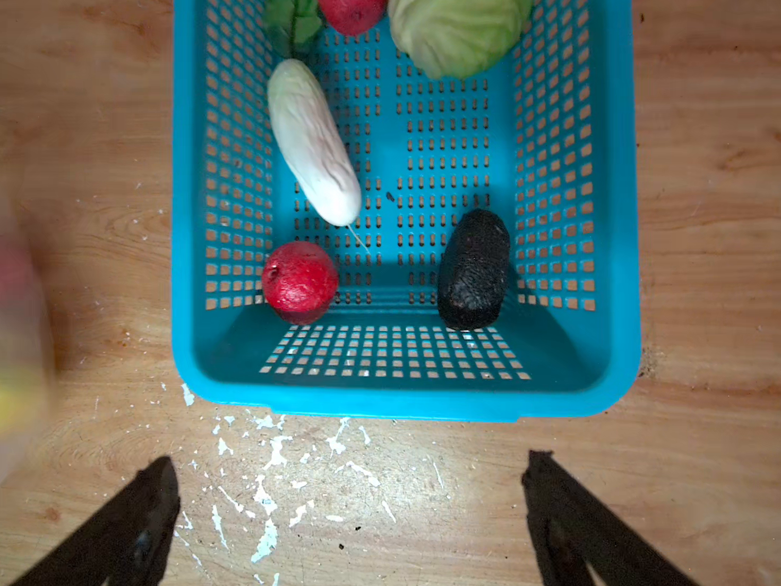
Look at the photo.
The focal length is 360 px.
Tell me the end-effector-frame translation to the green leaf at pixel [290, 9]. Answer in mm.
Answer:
It's 46 millimetres left, 132 millimetres up and 284 millimetres forward.
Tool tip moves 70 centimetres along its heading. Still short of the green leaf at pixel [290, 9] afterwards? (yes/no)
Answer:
no
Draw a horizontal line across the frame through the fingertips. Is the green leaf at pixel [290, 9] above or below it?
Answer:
The green leaf at pixel [290, 9] appears above the fingertips in the frame.
